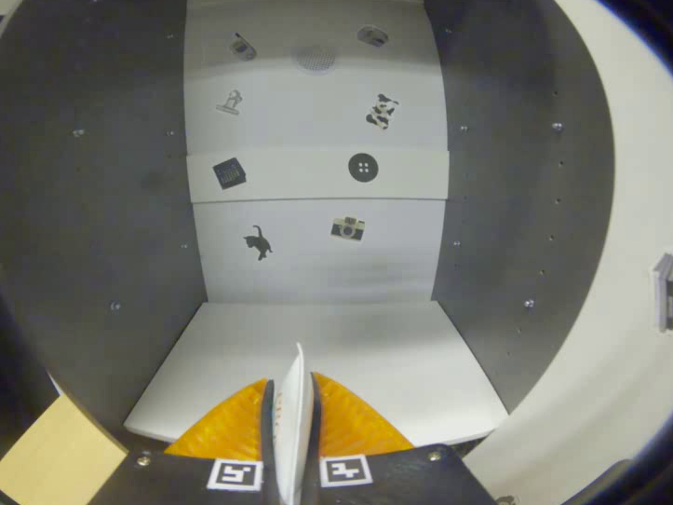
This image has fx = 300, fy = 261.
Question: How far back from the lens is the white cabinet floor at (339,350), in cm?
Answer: Depth: 31.5 centimeters.

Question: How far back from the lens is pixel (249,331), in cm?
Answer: Depth: 33.9 centimeters.

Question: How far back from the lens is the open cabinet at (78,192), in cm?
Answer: Depth: 15.7 centimeters.

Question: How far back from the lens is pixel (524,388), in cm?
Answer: Depth: 19.2 centimeters.

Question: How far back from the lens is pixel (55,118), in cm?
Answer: Depth: 11.7 centimeters.

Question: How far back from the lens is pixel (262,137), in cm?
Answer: Depth: 34.8 centimeters.

